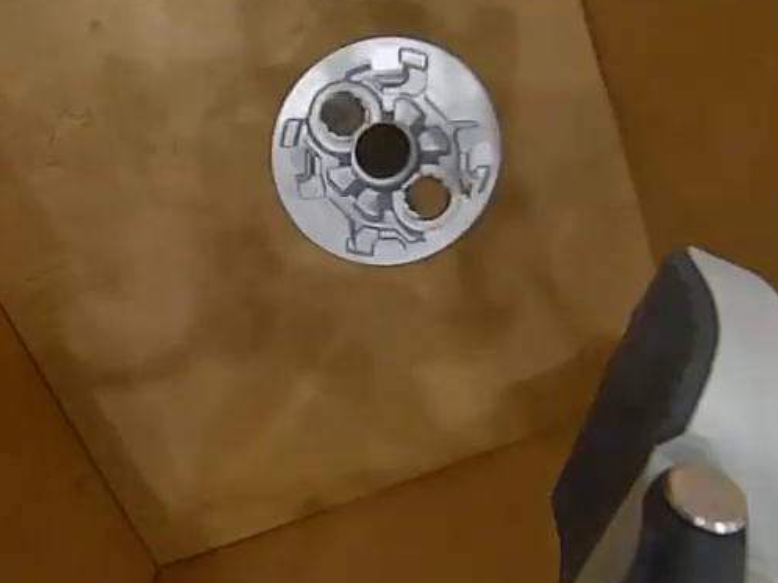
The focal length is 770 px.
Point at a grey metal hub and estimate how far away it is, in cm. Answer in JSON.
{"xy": [388, 139], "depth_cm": 19.7}
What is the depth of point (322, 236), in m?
0.206
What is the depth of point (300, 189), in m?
0.203
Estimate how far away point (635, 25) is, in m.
0.207
